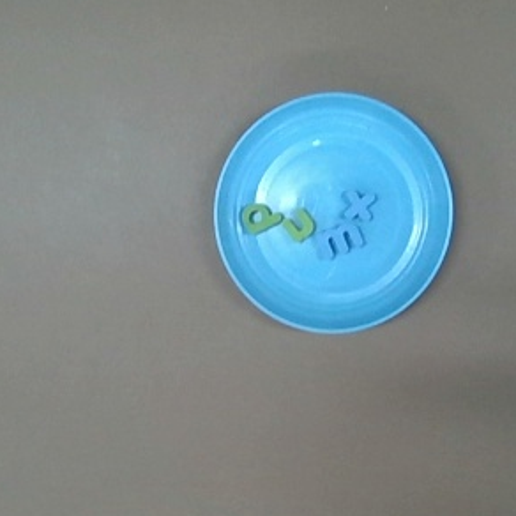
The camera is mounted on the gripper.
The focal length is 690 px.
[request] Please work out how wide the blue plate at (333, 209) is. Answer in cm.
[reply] 19.7 centimetres
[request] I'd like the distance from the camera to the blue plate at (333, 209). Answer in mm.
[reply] 592 millimetres
